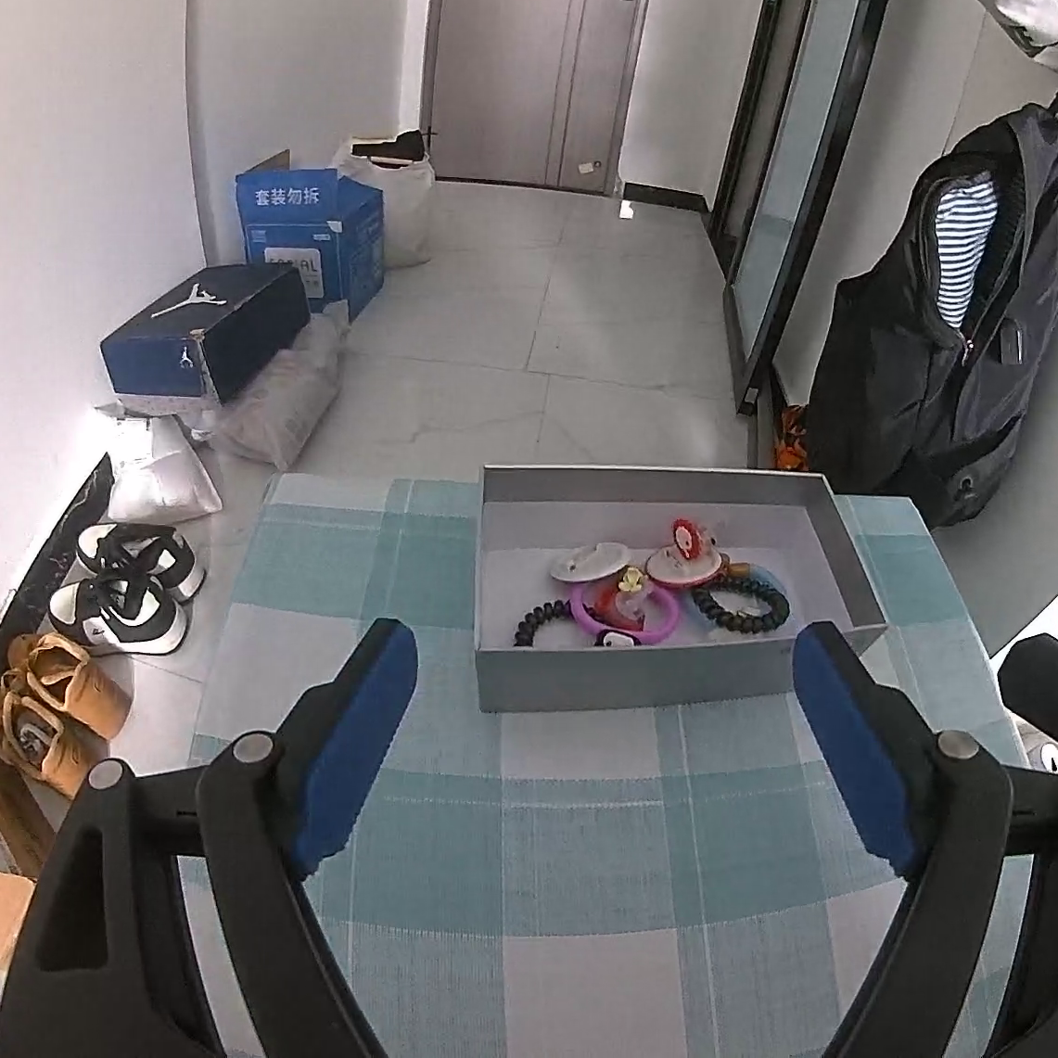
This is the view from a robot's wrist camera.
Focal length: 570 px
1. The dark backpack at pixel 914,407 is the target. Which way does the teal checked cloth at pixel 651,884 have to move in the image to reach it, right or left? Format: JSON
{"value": "right"}
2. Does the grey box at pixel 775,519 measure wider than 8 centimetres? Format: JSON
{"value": true}
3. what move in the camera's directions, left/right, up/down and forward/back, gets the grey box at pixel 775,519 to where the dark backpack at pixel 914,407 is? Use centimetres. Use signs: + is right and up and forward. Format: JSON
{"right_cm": 18.6, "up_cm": 9.0, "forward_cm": 14.9}
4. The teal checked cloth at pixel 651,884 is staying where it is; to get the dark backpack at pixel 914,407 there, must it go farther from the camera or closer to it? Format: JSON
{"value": "closer"}
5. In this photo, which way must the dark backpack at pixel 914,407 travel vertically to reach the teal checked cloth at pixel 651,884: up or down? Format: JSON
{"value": "down"}
